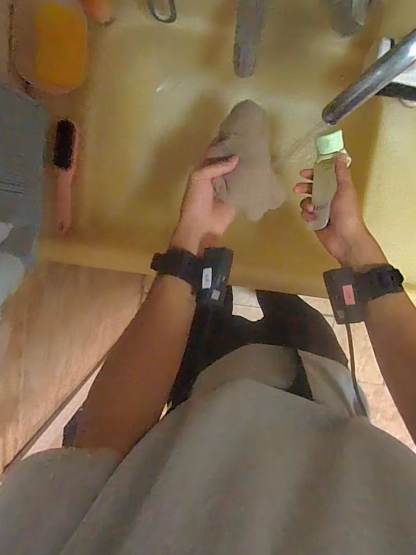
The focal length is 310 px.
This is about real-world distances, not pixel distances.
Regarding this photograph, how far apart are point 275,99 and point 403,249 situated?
38.9 centimetres

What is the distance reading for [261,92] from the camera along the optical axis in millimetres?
618

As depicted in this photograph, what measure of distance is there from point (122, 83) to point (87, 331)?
1.984 ft

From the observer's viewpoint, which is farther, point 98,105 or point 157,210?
point 157,210

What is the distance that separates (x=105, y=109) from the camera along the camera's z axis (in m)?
0.541

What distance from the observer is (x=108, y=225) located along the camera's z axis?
1.936 feet

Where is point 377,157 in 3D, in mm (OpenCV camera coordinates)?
(295, -209, 516)

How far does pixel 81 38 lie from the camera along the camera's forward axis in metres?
0.476

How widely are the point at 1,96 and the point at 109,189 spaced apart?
20.8 centimetres

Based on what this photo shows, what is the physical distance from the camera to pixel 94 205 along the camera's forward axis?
571 mm

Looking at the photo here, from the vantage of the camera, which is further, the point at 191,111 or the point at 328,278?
the point at 191,111

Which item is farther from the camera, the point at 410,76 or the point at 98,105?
the point at 98,105

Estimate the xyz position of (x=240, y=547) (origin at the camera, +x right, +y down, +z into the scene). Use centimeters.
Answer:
(2.3, 18.2, 22.0)

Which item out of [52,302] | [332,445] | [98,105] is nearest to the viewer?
[332,445]

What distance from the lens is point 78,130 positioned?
1.718 ft

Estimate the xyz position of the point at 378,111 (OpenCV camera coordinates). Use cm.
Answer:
(28.8, -28.0, 49.7)

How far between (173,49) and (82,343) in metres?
0.706

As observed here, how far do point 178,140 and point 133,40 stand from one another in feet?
0.580

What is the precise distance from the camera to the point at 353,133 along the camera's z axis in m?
0.528

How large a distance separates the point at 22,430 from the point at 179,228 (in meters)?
0.543

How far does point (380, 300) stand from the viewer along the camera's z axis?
0.379m

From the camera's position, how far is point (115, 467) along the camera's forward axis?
0.281 meters

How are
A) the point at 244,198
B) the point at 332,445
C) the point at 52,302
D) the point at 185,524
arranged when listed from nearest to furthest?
the point at 185,524 → the point at 332,445 → the point at 244,198 → the point at 52,302
